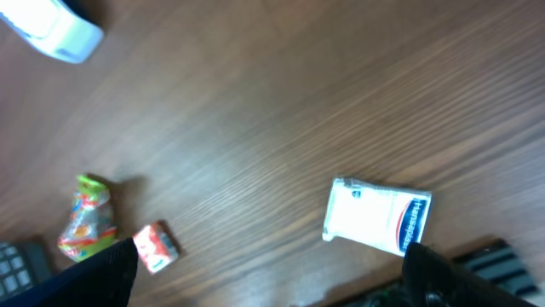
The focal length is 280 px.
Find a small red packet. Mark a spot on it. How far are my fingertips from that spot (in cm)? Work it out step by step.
Where the fingertips would meet: at (269, 254), depth ≈ 9.5 cm
Small red packet: at (156, 248), depth ≈ 45.4 cm
Forward = object depth - fingertip depth = 45.4 - 9.5 = 35.9 cm
Right of the fingertips ≈ -18.8 cm
Down from the fingertips ≈ 12.4 cm
Distance = √(forward² + right² + down²) = √(35.9² + (-18.8)² + 12.4²) = 42.4 cm
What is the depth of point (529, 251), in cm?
31.3
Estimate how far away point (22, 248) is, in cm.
57.3
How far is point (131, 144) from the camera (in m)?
0.488
